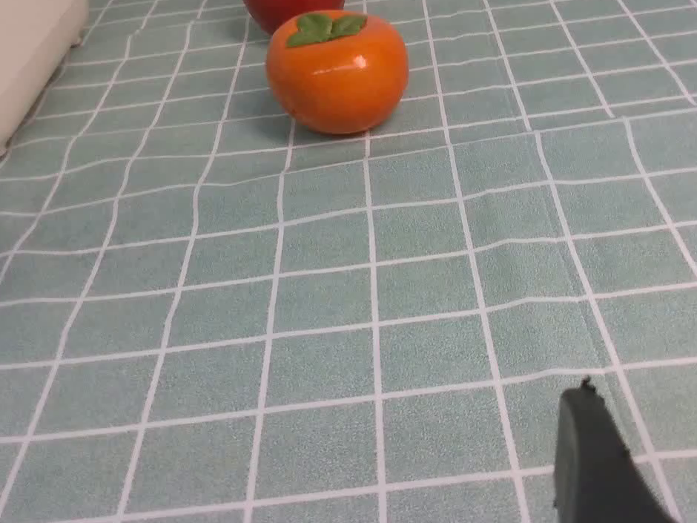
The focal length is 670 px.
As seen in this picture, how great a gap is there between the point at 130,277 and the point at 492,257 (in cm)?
18.4

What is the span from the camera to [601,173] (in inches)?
13.82

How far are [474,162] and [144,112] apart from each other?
0.805ft

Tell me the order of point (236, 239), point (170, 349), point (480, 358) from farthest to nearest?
point (236, 239) > point (170, 349) > point (480, 358)

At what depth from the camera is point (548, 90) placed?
1.394 feet

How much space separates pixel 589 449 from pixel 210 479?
0.196m

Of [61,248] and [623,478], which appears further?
[61,248]

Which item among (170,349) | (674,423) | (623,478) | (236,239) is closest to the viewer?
(623,478)

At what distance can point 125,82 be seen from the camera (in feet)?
1.736

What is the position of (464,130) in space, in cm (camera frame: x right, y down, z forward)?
(7.1, -8.0, 40.7)

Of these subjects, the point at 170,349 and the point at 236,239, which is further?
the point at 236,239

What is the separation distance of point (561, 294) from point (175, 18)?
1.512 feet

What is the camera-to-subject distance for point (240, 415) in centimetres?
27.6

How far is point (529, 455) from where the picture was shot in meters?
0.239

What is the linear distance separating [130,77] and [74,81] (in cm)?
4.7

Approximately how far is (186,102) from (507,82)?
0.737 ft

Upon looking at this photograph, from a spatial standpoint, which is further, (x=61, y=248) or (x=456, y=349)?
(x=61, y=248)

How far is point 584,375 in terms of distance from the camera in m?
0.260

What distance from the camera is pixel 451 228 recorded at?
0.339 m

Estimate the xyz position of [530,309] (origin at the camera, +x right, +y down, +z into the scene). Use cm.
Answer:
(8.0, 2.1, 29.0)

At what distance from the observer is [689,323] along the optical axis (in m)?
0.270

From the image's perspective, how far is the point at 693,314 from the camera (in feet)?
0.894

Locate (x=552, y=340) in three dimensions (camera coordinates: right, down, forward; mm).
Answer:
(85, 33, 276)
